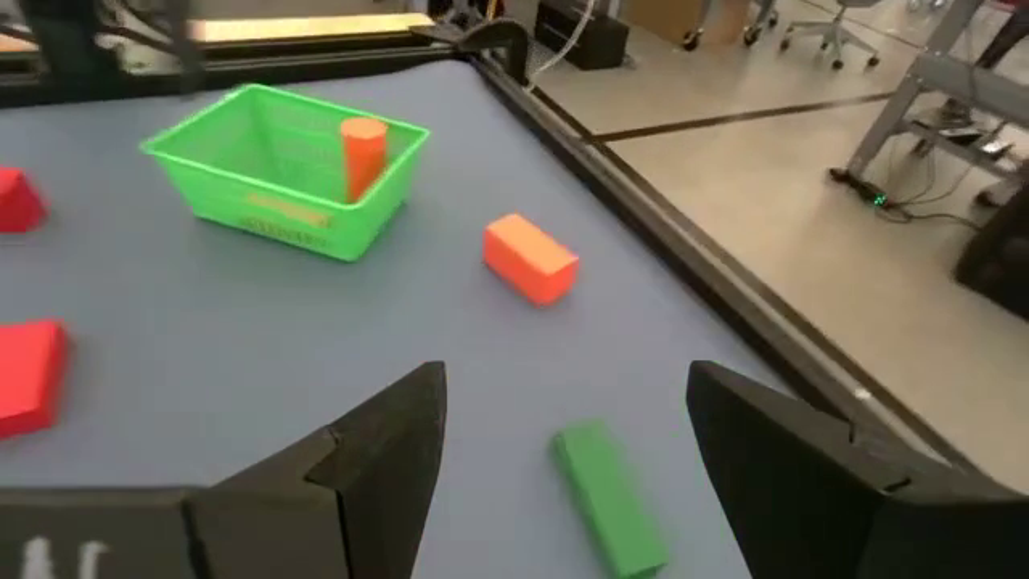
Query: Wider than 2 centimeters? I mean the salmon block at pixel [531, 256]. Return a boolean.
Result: true
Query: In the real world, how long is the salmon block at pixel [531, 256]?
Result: 0.069 meters
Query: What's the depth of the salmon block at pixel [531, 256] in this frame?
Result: 0.330 meters
